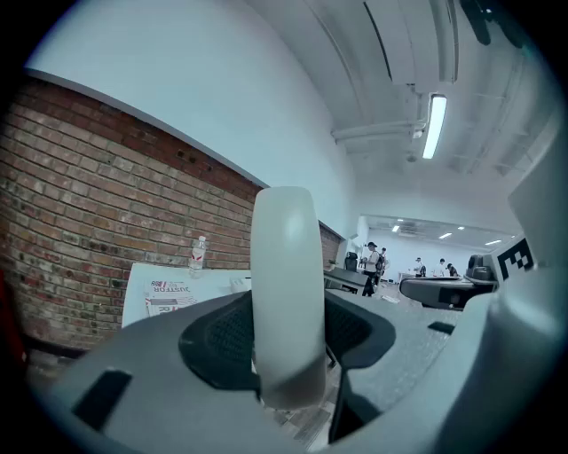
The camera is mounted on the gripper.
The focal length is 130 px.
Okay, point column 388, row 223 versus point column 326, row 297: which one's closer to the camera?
Point column 326, row 297
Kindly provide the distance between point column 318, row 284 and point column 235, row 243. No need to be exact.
969 mm
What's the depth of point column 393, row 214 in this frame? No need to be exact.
2412 mm
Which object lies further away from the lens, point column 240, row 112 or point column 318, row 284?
Point column 240, row 112
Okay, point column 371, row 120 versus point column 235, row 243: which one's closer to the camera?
Point column 235, row 243
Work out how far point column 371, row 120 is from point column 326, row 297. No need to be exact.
2658 mm
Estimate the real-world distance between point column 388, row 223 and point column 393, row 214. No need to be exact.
4038 mm
